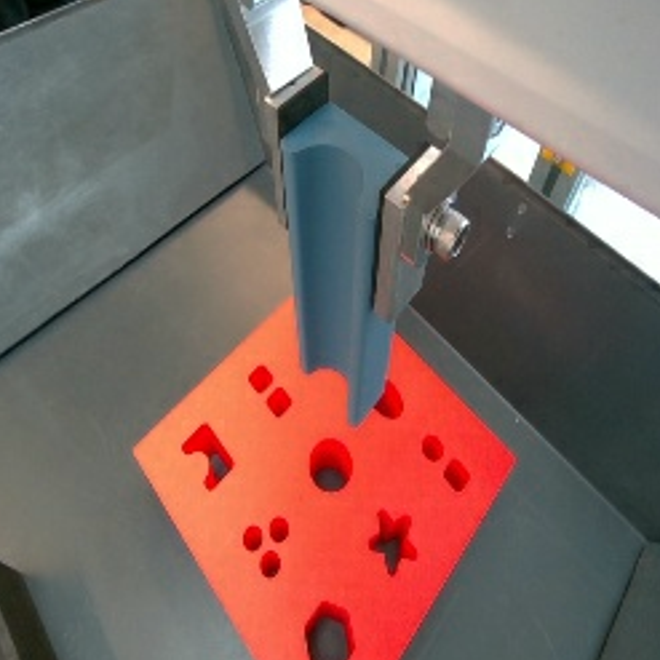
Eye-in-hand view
> I'm checking: pixel (359, 653) further than 12 cm from the camera?
Yes.
> does pixel (121, 594) sit further than 50 cm away from the lens
No.
> distance camera pixel (60, 458)
I need it in centimeters.
38.0 cm.
> Using depth, how far is pixel (589, 458) from pixel (442, 460)? I need it in centimeters.
15.4 cm.
> From this vantage point, how far off is pixel (589, 458)? I need it in centimeters.
38.7 cm.
> the camera and pixel (527, 631) more than 50 cm apart?
No.
> Please compute the straight-line distance between pixel (60, 458) and pixel (527, 631). I need it in centimeters.
42.5 cm.
> From this vantage point, how far off is pixel (25, 503)? I need it in centimeters.
36.1 cm.
